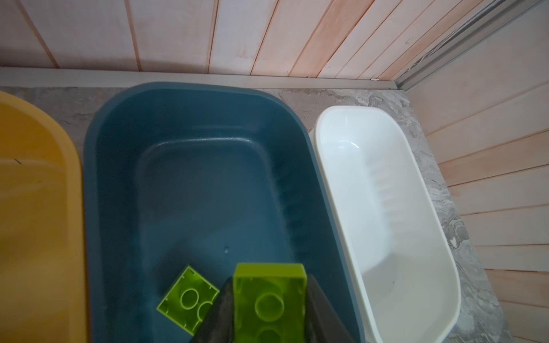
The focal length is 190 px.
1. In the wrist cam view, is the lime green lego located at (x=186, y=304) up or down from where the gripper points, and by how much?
5.6 centimeters down
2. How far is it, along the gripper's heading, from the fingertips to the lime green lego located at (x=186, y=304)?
about 2.4 centimeters
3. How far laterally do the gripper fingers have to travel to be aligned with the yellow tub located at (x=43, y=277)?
15.4 centimeters left
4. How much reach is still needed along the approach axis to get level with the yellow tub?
about 2.4 centimeters
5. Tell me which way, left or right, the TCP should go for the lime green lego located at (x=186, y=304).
left
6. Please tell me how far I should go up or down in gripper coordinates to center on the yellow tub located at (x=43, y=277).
2.9 centimeters down
